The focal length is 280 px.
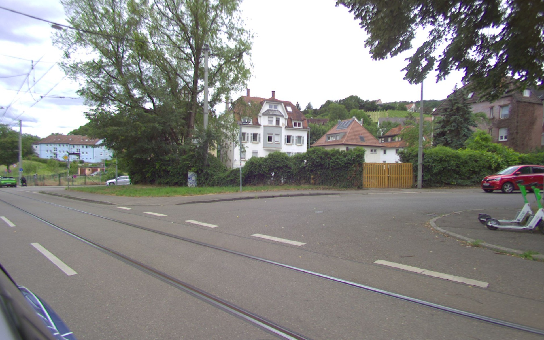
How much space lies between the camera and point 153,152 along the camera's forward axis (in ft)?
75.3

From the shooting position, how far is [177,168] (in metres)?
22.3

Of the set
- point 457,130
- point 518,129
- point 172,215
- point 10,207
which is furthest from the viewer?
point 518,129

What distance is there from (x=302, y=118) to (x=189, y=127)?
105ft

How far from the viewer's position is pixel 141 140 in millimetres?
21705

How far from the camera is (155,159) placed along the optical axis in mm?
22843

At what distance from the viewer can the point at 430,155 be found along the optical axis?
19118mm

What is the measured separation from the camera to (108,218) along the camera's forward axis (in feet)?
31.5

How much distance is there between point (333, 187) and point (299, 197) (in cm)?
422

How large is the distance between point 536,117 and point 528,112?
1515 mm

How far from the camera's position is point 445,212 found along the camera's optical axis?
10.1 metres

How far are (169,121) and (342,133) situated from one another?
44.1 metres

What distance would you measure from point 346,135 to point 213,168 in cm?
4248

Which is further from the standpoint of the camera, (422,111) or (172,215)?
(422,111)

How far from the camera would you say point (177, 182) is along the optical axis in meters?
22.5

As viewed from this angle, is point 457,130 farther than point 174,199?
Yes

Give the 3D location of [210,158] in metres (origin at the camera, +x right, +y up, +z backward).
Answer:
(-4.45, 0.80, -21.88)

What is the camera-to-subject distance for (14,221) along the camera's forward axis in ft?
30.7

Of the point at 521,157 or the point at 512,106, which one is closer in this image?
the point at 521,157

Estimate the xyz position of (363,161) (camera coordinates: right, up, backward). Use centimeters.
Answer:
(661, 54, -1948)

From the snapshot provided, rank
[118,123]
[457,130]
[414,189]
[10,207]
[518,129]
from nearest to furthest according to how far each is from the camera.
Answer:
1. [10,207]
2. [414,189]
3. [118,123]
4. [457,130]
5. [518,129]

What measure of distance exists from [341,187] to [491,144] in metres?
11.5

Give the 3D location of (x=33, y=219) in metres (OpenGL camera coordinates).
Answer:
(-8.09, -1.68, -9.75)
